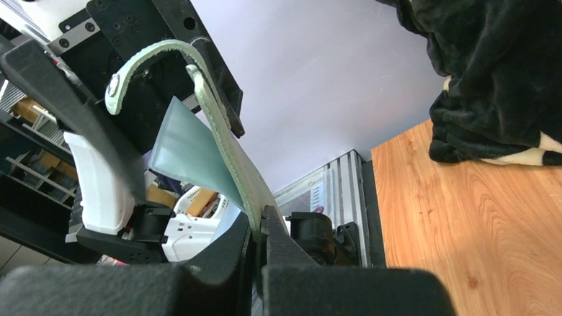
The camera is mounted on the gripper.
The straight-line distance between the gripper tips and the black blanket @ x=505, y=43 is 0.37 meters.
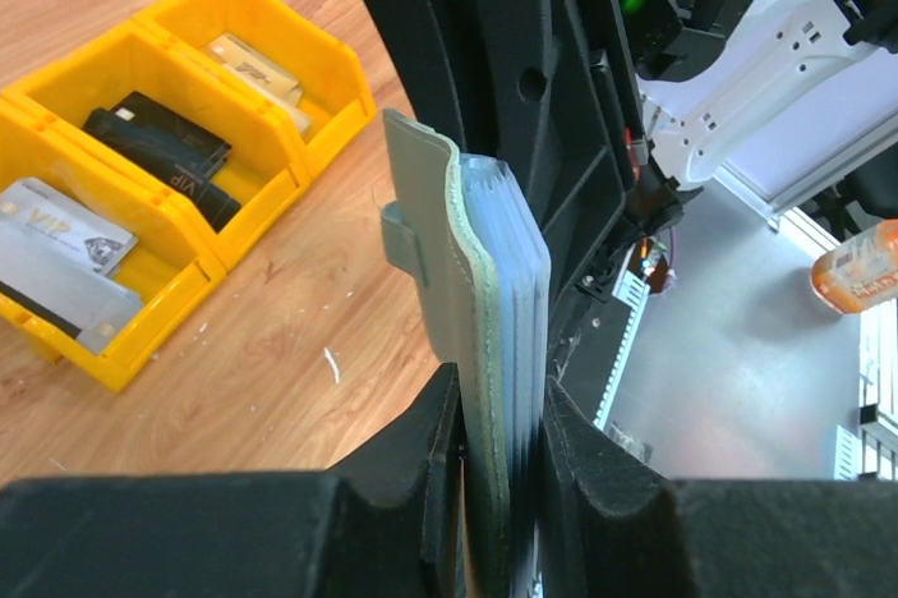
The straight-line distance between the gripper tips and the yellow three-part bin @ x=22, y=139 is 0.44 meters.
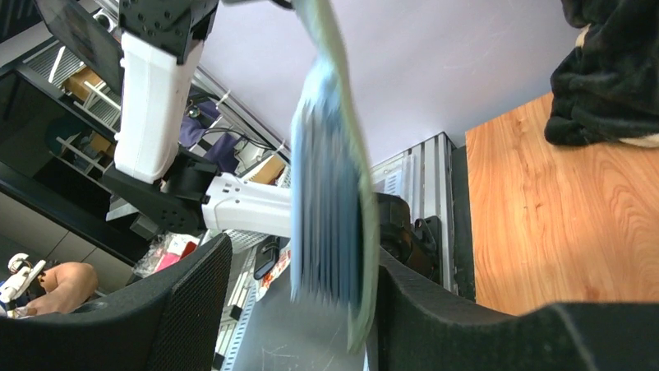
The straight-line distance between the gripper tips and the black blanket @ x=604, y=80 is 0.44 meters.
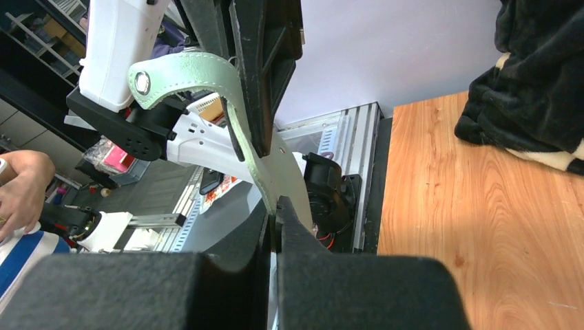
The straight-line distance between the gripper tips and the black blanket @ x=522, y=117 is 0.41 meters.
